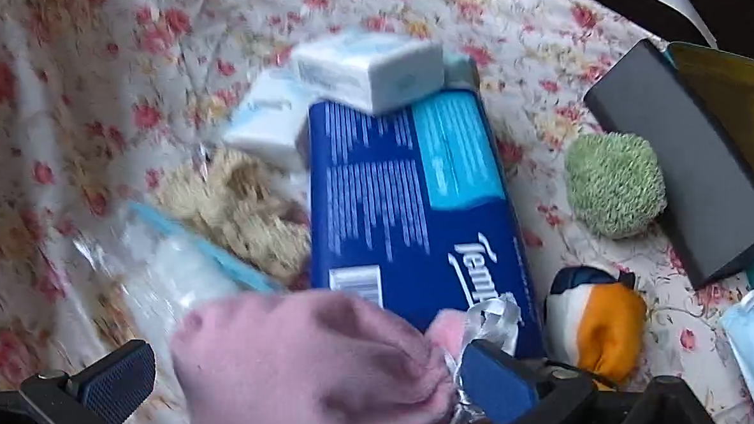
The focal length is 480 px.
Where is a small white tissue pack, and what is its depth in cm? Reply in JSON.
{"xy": [368, 71], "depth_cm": 20.5}
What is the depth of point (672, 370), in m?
0.190
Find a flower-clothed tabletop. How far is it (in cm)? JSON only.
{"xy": [65, 29], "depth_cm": 29.2}
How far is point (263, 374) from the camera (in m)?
0.121
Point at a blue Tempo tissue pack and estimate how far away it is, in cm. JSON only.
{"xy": [409, 201], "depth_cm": 20.1}
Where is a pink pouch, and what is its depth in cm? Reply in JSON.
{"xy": [307, 380], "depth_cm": 11.7}
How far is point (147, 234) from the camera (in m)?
0.252
